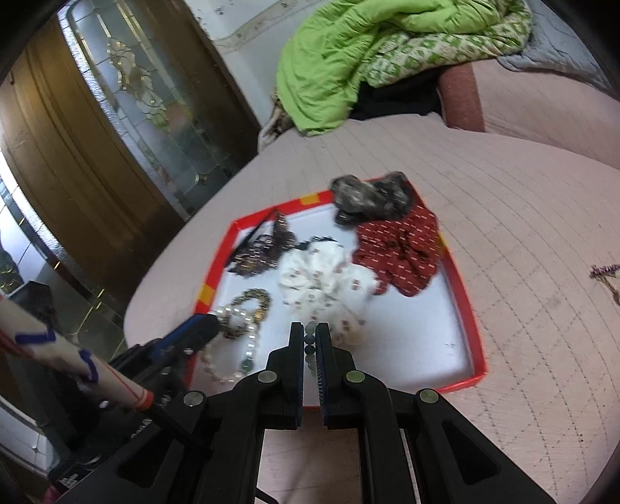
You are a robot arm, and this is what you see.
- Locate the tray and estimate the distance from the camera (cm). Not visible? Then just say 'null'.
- (460,295), 15.4 centimeters
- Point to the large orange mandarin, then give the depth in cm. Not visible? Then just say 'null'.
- null
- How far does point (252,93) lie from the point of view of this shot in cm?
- approx. 89.5 centimeters
